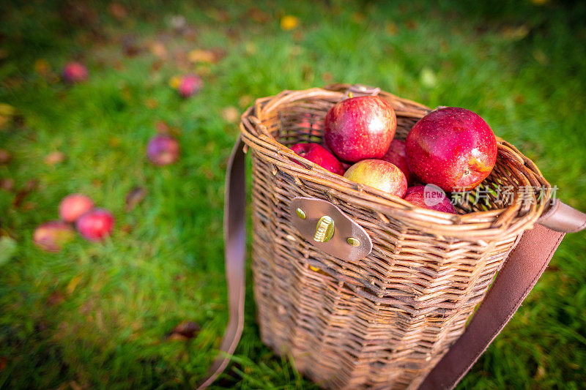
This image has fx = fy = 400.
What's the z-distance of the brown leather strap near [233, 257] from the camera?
0.482 m
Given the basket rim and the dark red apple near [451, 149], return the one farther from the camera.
The dark red apple
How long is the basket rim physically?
0.227 m
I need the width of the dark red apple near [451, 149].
0.080 m
